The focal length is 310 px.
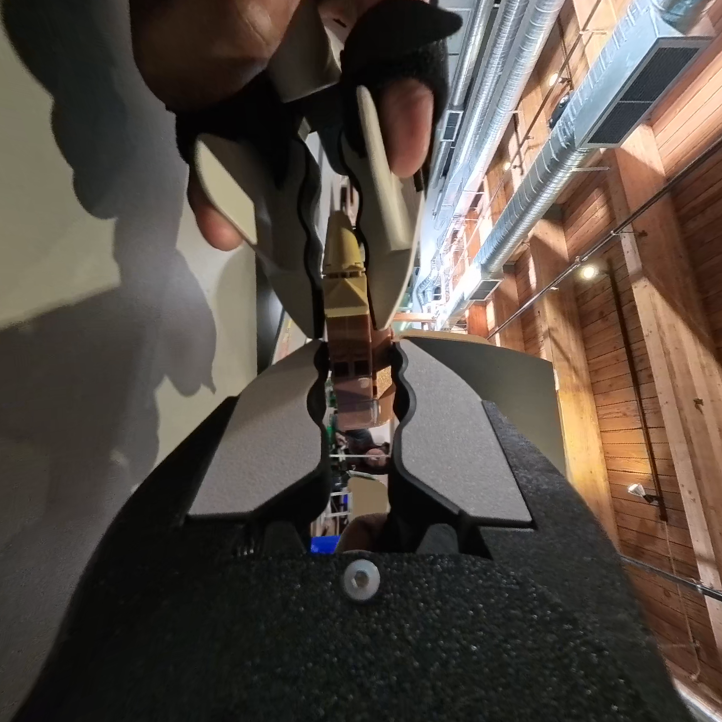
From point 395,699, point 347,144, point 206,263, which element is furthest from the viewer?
point 206,263

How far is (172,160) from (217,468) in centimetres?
15.1

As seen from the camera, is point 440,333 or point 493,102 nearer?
point 440,333

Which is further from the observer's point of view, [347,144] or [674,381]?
[674,381]

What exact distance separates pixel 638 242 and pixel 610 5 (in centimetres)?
248.7

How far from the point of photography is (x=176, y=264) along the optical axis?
0.489 ft

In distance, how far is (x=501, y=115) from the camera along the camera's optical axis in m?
4.370

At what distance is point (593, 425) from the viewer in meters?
3.342

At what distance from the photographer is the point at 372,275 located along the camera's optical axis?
12.0cm

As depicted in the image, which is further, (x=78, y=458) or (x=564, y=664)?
(x=78, y=458)

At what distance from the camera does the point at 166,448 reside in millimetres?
144

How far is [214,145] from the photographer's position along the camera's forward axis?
9.8cm

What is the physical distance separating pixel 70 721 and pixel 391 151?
133 millimetres

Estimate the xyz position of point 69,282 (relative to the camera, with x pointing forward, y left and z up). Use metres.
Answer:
(0.095, 0.090, 0.024)

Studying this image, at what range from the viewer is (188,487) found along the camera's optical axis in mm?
67

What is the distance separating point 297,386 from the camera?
3.84 inches

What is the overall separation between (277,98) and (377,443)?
2.185 metres

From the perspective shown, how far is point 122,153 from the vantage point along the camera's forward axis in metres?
0.116

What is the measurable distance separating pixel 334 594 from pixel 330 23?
0.173m

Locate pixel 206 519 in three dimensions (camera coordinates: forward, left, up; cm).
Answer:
(6.2, 3.1, -3.2)

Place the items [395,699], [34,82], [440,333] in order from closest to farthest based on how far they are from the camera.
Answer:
[395,699]
[34,82]
[440,333]

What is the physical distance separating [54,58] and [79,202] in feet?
0.125

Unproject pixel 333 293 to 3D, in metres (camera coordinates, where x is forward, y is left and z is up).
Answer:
(0.109, 0.010, 0.024)
